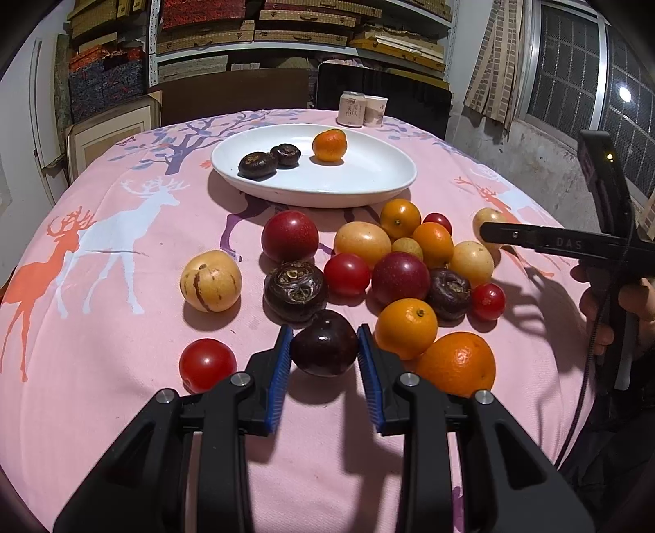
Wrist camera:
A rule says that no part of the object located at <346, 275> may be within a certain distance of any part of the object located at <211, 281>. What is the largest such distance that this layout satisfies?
5 cm

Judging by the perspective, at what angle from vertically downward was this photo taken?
46 degrees

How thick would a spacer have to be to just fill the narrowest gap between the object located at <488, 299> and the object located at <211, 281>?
16 cm

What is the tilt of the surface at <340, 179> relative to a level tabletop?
1 degree

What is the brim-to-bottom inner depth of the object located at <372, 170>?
3 cm

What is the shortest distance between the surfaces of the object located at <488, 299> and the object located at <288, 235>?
12 cm

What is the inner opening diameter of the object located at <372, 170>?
25 cm

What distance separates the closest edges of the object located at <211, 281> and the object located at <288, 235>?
3 cm

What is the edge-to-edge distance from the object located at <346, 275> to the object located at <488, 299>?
8 cm

